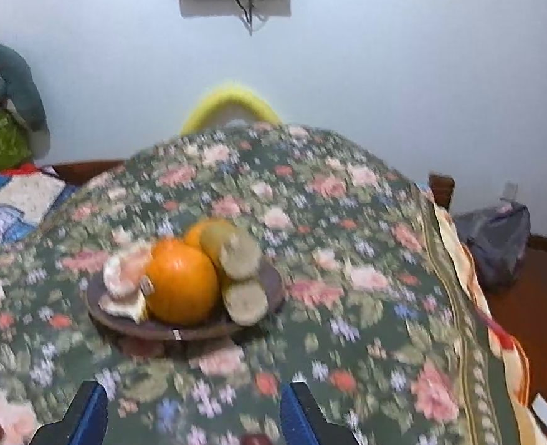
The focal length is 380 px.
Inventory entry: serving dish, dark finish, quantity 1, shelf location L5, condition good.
[request] Verify: the spot at (47, 163) has smaller depth from the camera than the dark round plate near (103, 314).
[reply] No.
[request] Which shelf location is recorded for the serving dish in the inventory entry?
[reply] L5
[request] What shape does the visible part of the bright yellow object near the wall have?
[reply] A curved arch
[request] The spot at (352, 13) farther than the floral-covered table near (358, 321) by? Reply in plain English.
[reply] About 0.95 m further away.
[request] Determine the distance from the dark round plate near (103, 314) to the floral-covered table near (358, 321). Reply in plain English.
[reply] Around 0.23 m.
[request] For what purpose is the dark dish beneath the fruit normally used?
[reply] Holding or serving food
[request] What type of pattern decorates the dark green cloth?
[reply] Floral
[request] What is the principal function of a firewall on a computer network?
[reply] A firewall monitors network traffic and blocks connections that are not permitted by its security rules.
